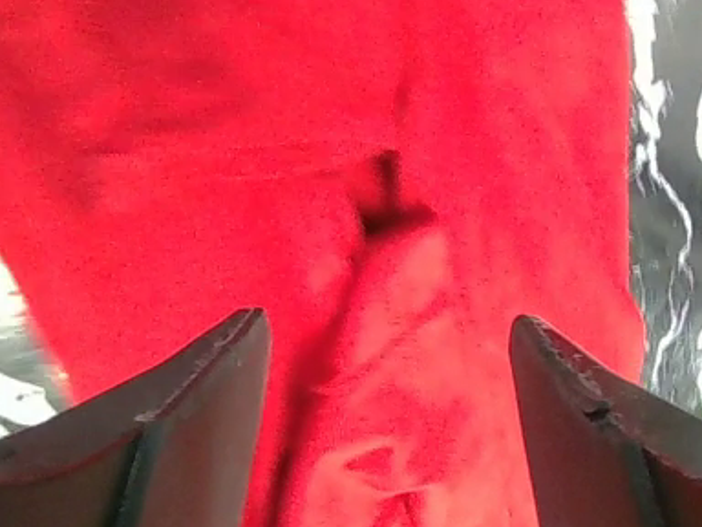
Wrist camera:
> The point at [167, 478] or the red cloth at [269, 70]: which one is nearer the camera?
The point at [167, 478].
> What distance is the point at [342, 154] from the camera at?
~0.219 m.
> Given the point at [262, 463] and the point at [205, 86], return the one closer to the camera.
The point at [205, 86].
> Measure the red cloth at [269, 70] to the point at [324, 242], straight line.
~0.056 m.
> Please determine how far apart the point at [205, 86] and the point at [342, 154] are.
~0.045 m.
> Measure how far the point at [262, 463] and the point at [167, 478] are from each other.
~0.170 m.
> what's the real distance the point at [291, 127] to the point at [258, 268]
~0.046 m.
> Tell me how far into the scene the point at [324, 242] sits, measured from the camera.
~0.226 m.
